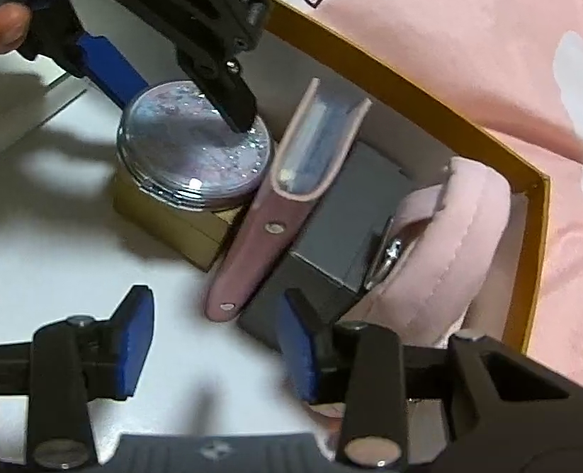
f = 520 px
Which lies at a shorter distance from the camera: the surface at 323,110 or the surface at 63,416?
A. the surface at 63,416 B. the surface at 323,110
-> A
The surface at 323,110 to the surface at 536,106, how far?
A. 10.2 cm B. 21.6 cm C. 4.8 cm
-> B
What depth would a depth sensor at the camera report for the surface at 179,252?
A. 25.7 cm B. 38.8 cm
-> A
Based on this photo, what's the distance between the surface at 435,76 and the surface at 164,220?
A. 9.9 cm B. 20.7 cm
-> B
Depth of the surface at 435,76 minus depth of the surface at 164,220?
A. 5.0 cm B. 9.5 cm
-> B
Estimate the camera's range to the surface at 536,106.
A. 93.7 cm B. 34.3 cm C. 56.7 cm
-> B
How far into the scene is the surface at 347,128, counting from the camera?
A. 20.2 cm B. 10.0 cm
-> A
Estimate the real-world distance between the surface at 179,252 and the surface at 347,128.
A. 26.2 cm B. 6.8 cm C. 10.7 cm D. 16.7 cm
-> C
